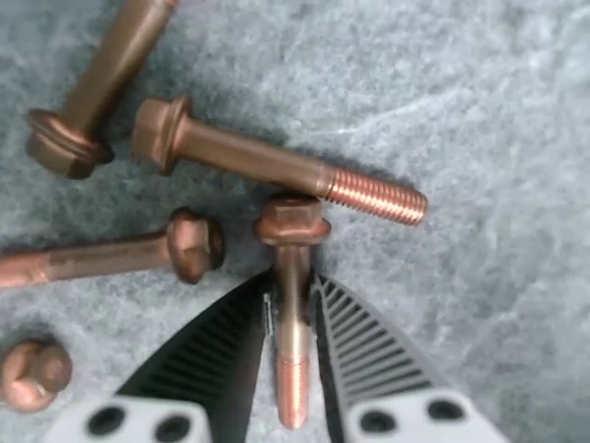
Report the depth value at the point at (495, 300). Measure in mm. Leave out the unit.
116
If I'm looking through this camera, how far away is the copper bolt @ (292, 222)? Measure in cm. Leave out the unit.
9.9
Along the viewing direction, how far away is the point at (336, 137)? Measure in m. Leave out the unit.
0.103
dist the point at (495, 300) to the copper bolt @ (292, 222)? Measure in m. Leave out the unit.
0.063
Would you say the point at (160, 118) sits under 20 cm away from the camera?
yes
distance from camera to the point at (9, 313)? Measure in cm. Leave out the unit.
11.5
